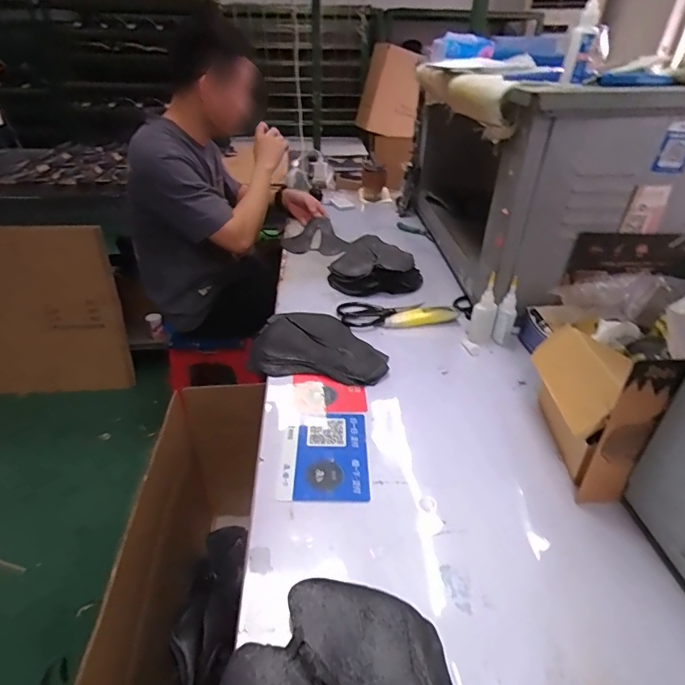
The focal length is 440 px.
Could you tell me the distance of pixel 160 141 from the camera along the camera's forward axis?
1.108 metres

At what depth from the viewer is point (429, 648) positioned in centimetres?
41.6

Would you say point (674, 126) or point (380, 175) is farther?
point (380, 175)

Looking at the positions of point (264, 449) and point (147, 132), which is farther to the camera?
point (147, 132)

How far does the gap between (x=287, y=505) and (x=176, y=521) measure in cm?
71.0

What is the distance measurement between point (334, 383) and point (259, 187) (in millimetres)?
666

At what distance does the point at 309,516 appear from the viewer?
53.5 centimetres

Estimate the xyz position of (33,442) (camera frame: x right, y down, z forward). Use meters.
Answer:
(-1.163, 0.375, 1.665)

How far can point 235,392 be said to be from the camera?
1.184 m

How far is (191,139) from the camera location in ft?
3.787

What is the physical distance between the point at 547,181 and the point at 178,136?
88.9 cm

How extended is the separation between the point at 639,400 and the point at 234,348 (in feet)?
3.813

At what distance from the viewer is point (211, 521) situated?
1257 mm

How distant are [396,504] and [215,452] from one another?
820 mm

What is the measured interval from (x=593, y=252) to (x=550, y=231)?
10.0 cm

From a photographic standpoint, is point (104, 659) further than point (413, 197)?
No

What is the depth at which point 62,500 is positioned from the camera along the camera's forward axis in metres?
1.523

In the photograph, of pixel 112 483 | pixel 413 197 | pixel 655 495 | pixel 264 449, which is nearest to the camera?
pixel 655 495

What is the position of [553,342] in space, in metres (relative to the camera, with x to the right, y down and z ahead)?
(0.319, 0.000, 0.670)

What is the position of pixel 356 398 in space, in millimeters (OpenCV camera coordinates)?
(23, 91, 713)

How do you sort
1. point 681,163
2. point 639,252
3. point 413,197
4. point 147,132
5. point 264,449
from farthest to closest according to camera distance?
point 413,197, point 147,132, point 639,252, point 681,163, point 264,449

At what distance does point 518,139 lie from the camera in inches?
27.79

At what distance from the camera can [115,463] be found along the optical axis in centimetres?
162.2
